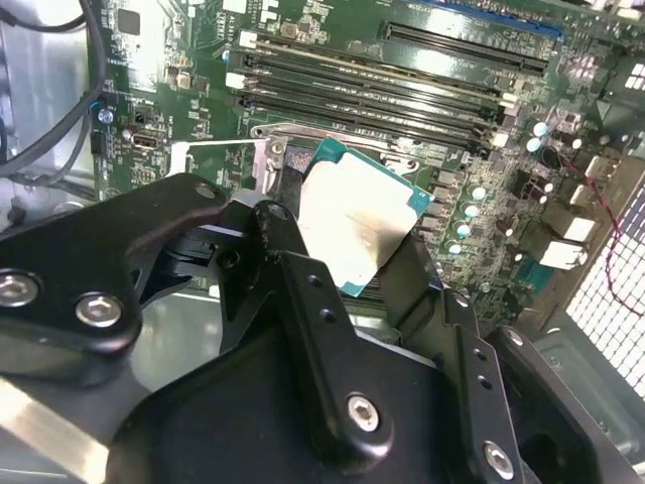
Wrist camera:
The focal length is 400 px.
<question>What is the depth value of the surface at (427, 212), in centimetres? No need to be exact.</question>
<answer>26 centimetres</answer>
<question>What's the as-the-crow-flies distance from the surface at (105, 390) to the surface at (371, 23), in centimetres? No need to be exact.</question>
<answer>21 centimetres</answer>
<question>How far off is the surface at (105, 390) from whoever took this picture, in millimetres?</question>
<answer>60 millimetres</answer>
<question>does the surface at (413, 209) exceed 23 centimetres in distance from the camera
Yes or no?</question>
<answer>No</answer>
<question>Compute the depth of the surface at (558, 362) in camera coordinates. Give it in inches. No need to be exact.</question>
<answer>9 inches</answer>
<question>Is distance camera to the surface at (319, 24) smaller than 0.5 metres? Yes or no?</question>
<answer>Yes</answer>
